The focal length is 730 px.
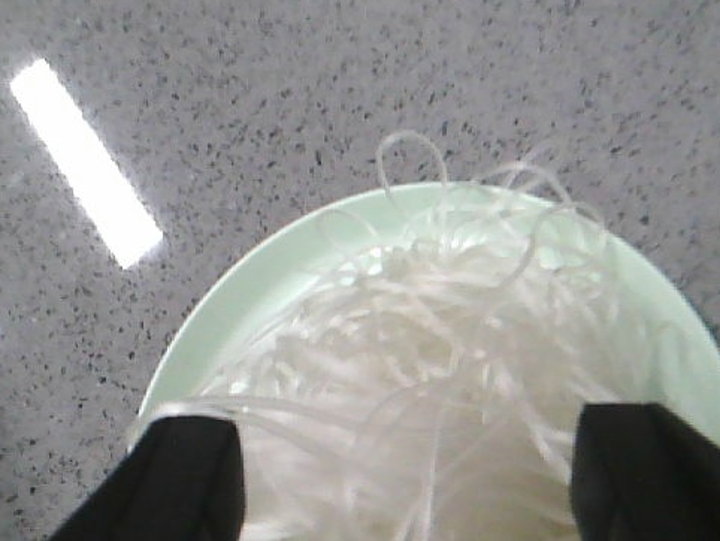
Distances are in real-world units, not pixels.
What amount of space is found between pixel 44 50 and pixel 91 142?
0.213 feet

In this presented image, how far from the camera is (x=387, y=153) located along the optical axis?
0.279m

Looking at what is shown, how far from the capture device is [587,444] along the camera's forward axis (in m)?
0.100

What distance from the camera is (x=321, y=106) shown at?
29.5cm

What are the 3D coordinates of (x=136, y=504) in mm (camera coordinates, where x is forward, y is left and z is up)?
(85, 25, -26)

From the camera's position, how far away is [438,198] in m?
0.245

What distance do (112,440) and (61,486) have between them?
0.076ft

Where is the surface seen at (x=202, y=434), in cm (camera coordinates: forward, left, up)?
(9.9, 2.1, -2.2)

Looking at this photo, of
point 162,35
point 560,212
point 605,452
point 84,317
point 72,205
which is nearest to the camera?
point 605,452

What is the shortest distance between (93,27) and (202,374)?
189 millimetres

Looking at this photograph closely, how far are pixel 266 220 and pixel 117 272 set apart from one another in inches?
2.48

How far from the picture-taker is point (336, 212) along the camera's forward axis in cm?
25.4

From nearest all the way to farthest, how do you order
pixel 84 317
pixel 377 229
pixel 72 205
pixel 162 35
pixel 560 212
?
pixel 560 212 < pixel 377 229 < pixel 84 317 < pixel 72 205 < pixel 162 35

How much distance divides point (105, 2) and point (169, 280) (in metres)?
0.153

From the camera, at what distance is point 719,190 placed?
23.6 centimetres

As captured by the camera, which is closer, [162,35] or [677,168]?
[677,168]

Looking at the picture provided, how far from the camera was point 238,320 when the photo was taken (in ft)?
0.841

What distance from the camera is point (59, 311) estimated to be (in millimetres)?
293

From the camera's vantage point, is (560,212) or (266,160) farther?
(266,160)

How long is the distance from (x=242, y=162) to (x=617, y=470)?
0.230 meters

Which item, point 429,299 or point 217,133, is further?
point 217,133

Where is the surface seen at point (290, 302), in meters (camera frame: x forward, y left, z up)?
(0.260, 0.024, -0.011)

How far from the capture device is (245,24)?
0.322 metres
